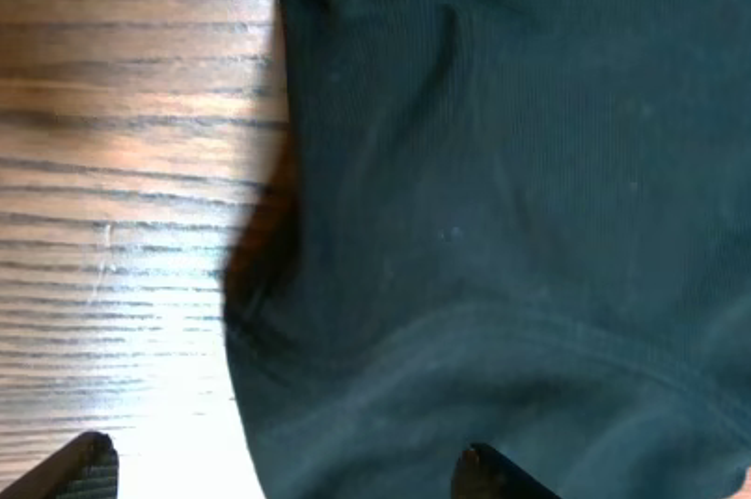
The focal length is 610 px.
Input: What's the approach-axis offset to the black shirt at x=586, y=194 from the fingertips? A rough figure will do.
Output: Something like 6 centimeters.
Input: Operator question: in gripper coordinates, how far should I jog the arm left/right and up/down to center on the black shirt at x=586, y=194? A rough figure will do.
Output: Shift 7 centimeters to the right and 2 centimeters up.
